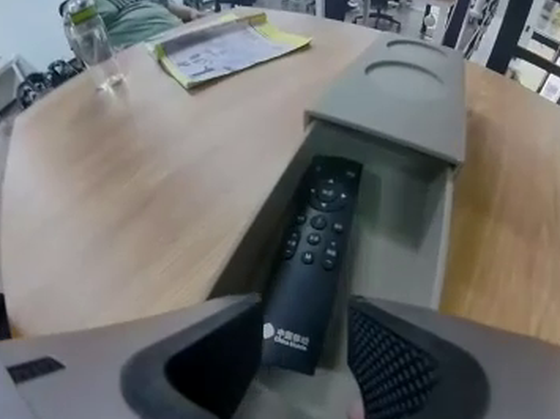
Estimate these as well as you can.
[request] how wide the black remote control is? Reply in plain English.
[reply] About 3.9 cm across.
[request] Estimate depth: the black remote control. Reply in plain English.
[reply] Roughly 14.3 cm from the viewpoint.
